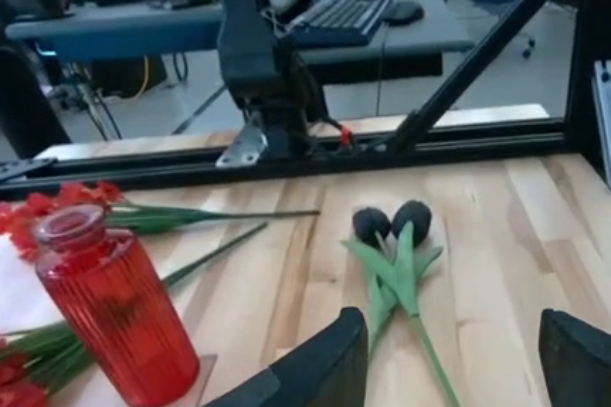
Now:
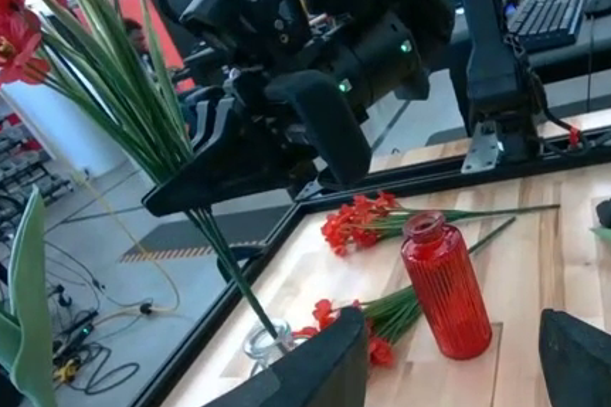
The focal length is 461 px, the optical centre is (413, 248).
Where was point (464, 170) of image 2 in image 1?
[219, 164]
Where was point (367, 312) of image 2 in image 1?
[22, 345]
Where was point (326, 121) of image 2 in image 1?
out of view
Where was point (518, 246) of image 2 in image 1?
[262, 256]
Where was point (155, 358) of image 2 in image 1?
out of view
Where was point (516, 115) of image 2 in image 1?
[279, 105]
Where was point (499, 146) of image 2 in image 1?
[264, 140]
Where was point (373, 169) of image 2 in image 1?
[110, 152]
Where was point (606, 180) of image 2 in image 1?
[373, 188]
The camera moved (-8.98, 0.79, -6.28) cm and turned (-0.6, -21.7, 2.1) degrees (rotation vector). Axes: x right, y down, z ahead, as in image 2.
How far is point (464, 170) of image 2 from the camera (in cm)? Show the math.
Same point in image 1: (219, 164)
Lens distortion: small
Corrected for the turn = (219, 164) rotated by (0.6, 21.7, -2.1) degrees = (401, 169)
Disparity in x = 401 − 464 = -63 px
Pixels from centre = 401 − 413 = -12 px
Depth = (focal length × move right − pixels from centre × move ahead) ÷ disparity = (461 × (-8.98) − (-12) × (-6.28)) ÷ (-63) = (-4139.78 − 75.36) ÷ (-63) = -4215.14 ÷ (-63) = 66.9 cm
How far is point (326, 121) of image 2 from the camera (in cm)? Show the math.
Same point in image 1: out of view, so can't triangulate
Estimated depth ≈ 22.5 cm
